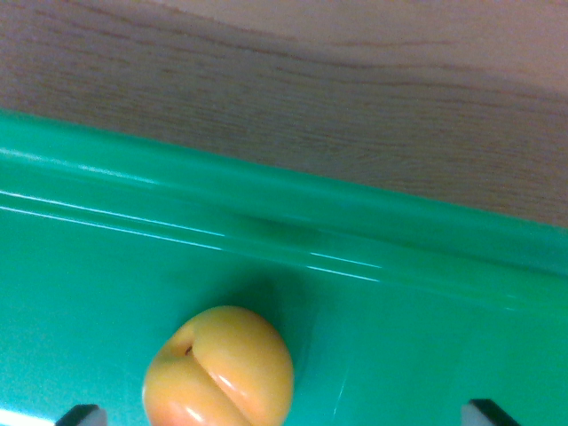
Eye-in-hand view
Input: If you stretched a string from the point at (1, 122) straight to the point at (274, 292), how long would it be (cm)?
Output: 15.7 centimeters.
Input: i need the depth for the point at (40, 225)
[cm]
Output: 25.4 centimeters.
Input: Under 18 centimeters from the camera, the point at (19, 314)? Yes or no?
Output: No.
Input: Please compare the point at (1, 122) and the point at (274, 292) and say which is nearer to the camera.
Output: The point at (1, 122).
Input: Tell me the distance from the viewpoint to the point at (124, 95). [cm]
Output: 25.9 centimeters.
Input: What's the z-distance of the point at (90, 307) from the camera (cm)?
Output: 25.6 centimeters.
